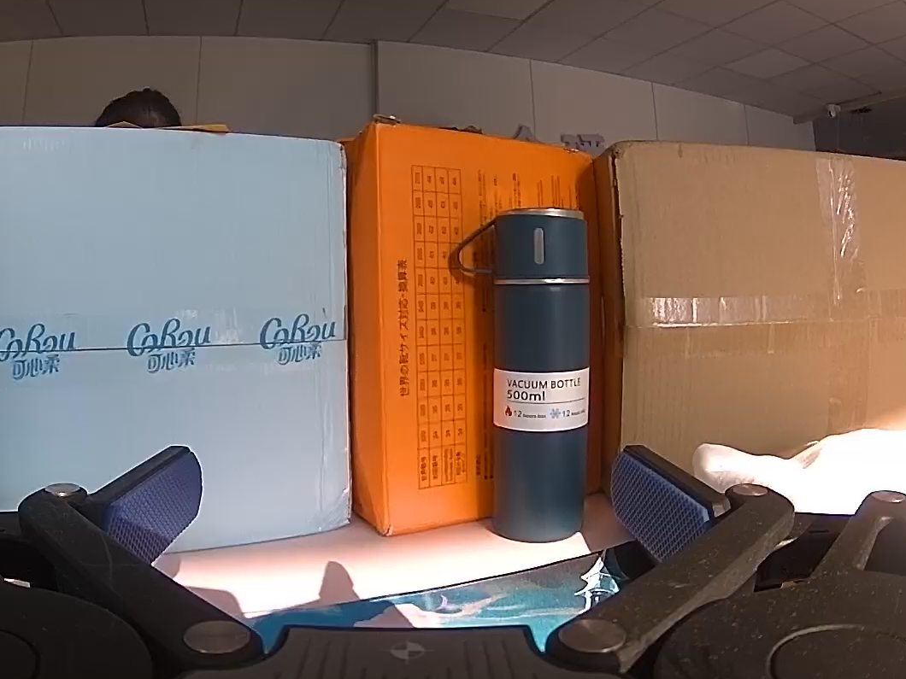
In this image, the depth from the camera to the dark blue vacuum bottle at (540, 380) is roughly fifteen inches.
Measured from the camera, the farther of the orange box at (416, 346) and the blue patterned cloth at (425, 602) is the orange box.
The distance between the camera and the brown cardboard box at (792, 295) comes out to seventeen inches.
